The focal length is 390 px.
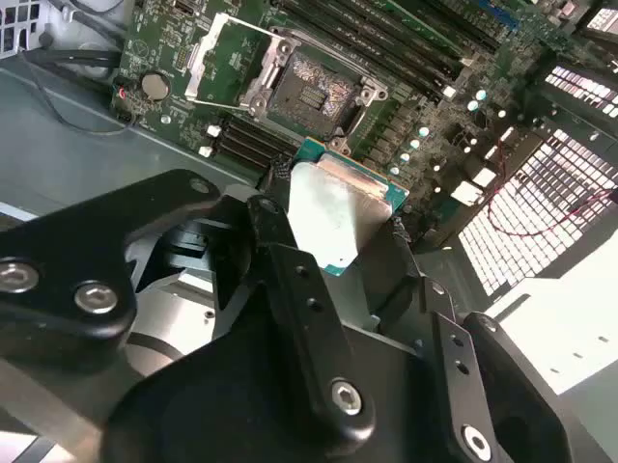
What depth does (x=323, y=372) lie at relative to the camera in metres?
0.064

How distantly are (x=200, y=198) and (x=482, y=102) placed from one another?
280 millimetres

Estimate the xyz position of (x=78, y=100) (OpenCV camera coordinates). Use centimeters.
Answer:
(-18.4, -10.4, 30.6)

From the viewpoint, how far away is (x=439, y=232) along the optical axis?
35.1cm

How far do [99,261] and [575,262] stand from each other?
24.5 centimetres

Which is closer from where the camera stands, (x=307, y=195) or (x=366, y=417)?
(x=366, y=417)

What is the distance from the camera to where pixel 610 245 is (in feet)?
0.681

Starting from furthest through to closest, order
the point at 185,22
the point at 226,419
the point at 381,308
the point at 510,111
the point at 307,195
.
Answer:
1. the point at 510,111
2. the point at 185,22
3. the point at 307,195
4. the point at 381,308
5. the point at 226,419

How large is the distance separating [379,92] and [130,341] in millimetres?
314

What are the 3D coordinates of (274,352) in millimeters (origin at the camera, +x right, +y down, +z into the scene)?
(-6, 23, 73)

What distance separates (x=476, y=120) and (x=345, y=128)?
0.107 metres

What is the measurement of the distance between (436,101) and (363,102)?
5.6cm

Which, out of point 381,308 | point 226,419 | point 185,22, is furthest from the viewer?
point 185,22

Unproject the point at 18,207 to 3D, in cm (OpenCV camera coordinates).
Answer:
(-15.2, -1.2, 19.9)

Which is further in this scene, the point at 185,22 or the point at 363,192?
the point at 185,22

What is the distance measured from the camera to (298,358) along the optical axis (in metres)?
0.066

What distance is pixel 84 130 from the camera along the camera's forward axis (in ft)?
0.921

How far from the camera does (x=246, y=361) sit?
0.226 ft

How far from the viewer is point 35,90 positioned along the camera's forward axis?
0.957 feet

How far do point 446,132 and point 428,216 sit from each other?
82 mm

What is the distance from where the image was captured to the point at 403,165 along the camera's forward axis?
336mm

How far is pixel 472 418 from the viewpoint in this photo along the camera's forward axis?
7.0cm
